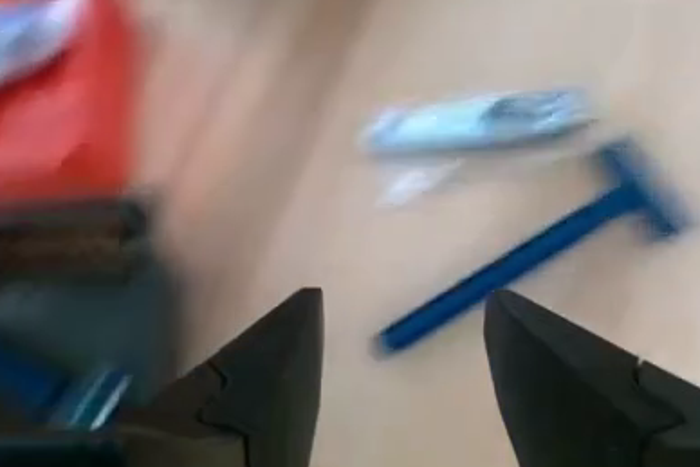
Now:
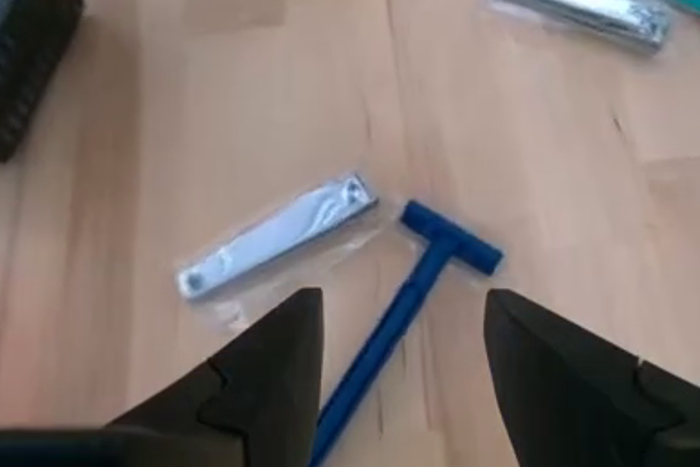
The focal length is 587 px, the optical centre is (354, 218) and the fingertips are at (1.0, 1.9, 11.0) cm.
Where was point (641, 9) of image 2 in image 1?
out of view
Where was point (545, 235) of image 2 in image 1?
out of view
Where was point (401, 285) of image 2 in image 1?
[573, 212]
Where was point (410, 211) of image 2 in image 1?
[607, 154]
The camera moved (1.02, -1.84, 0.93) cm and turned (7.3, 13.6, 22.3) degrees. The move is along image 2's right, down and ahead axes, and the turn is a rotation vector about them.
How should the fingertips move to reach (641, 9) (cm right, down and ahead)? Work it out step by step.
Same point in image 1: out of view, so can't triangulate
Depth: about 24.6 cm
Right of the camera: about 12.2 cm
Down from the camera: about -8.8 cm
Offset = (right, down, depth) - fingertips = (12.2, -8.8, 24.6) - (1.0, 1.9, 11.0) = (11.2, -10.7, 13.6) cm
Would closing now pinch that exact spot? no
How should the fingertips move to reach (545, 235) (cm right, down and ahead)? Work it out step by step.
Same point in image 1: out of view, so can't triangulate
Depth: about 22.3 cm
Right of the camera = (x - centre x) * depth / focal length = (545 - 354) * 22.3 / 587 = 7.3 cm
Down from the camera = (y - centre y) * depth / focal length = (235 - 218) * 22.3 / 587 = 0.6 cm
Offset = (right, down, depth) - fingertips = (7.3, 0.6, 22.3) - (1.0, 1.9, 11.0) = (6.3, -1.3, 11.3) cm
Would closing now pinch that exact spot? no
